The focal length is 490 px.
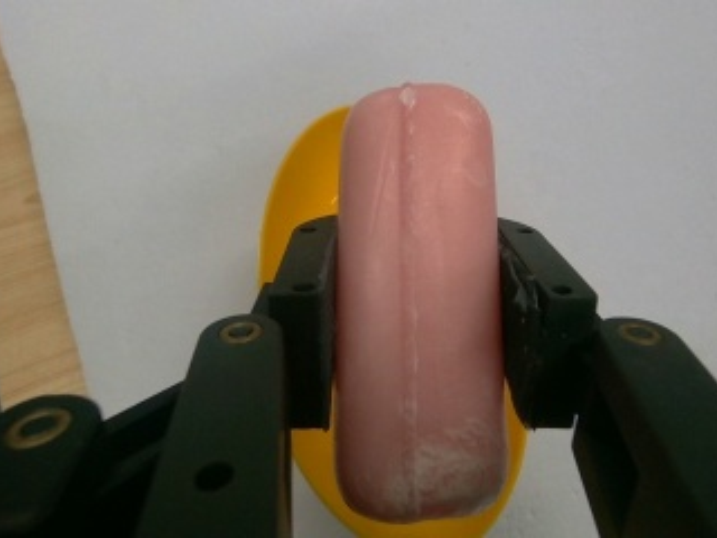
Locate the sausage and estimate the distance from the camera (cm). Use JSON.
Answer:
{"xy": [417, 303], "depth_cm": 8.7}

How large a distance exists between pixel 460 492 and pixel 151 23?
235mm

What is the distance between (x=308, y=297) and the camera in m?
0.080

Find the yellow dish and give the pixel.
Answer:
(290, 225)

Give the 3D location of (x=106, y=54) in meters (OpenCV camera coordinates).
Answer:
(-0.111, -0.095, 0.219)

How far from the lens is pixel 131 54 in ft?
0.721

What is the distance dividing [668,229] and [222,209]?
185mm

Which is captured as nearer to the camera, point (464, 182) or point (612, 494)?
point (612, 494)

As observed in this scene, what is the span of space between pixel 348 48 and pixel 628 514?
0.212 m

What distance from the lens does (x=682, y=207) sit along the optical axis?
0.200m

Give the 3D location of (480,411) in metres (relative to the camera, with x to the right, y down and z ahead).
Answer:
(0.021, 0.025, 0.084)

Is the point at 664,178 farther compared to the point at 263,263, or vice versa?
the point at 664,178

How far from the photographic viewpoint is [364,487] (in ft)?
0.273

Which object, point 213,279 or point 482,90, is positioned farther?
point 482,90

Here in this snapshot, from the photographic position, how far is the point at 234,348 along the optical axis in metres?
0.074

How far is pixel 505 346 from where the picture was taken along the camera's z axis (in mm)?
91

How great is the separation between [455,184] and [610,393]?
4.5 centimetres

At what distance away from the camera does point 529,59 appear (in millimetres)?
221

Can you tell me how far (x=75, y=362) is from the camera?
19.1 centimetres
